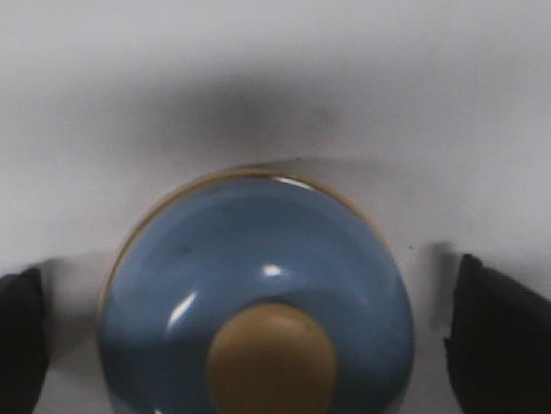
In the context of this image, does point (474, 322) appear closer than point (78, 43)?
Yes

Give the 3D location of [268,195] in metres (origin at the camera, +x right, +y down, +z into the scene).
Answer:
(-0.001, -0.002, 0.109)

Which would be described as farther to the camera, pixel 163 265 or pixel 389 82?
pixel 389 82

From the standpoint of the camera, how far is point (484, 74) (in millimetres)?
140

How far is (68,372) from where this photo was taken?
0.130m

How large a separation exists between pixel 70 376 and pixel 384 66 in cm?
10.0

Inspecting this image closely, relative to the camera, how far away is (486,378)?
9.9 centimetres

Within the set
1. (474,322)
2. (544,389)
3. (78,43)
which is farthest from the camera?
(78,43)

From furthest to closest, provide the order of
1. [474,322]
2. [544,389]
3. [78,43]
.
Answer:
[78,43], [474,322], [544,389]

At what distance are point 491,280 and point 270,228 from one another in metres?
0.038

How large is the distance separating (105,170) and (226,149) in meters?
0.028

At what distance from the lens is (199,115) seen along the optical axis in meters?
0.133

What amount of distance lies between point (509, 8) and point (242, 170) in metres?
0.075

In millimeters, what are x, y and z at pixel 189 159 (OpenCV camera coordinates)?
(-20, -11, 133)

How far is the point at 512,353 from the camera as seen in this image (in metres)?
0.091

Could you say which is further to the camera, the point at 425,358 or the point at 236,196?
the point at 425,358

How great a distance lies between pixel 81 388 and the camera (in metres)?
0.130

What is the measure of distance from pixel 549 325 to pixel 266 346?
4.1 centimetres

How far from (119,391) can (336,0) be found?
0.097m

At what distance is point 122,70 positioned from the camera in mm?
131

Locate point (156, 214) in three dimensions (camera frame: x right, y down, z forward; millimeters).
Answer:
(-23, 1, 114)

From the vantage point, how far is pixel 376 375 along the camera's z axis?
0.337ft

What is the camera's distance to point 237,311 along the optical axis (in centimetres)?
9.6
